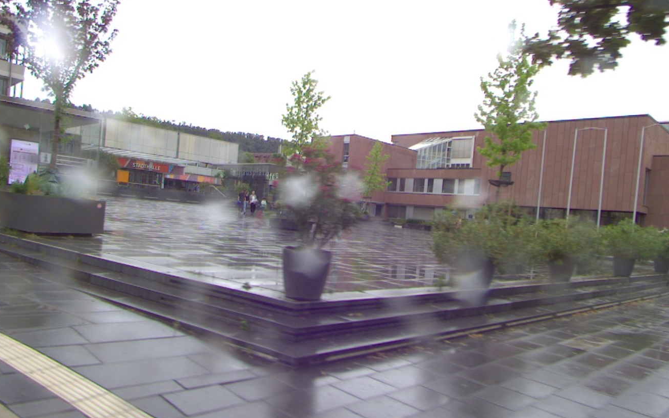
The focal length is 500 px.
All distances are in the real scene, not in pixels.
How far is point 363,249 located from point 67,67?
9.24 metres

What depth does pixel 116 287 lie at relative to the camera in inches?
263

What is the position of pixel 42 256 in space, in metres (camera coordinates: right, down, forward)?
(-4.84, 0.75, 8.27)

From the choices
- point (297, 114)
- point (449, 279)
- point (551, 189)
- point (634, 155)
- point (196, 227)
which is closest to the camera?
point (449, 279)

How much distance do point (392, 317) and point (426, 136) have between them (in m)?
68.5

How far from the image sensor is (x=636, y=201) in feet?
118

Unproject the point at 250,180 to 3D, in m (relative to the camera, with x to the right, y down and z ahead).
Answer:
(-9.40, -3.11, 56.54)

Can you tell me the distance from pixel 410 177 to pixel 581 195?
24.4 metres

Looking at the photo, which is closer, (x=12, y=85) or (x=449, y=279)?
(x=449, y=279)

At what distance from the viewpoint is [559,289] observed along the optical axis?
11.0m

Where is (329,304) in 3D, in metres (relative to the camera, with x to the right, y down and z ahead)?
(-0.05, 1.10, 5.95)

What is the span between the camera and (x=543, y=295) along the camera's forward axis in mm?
10133

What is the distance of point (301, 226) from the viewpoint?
5.72m

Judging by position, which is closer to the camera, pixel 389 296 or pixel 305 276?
pixel 305 276

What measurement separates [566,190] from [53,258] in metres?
38.6

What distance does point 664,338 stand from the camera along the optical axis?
8.02 m

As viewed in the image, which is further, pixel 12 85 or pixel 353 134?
pixel 353 134

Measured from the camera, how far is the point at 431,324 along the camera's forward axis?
6.71 meters

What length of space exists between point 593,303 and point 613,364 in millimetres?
5230

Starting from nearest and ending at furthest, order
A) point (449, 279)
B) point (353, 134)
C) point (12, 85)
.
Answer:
1. point (449, 279)
2. point (12, 85)
3. point (353, 134)

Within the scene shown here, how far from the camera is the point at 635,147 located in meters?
36.3

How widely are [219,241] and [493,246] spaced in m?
7.18

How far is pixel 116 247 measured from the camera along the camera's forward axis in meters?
9.26
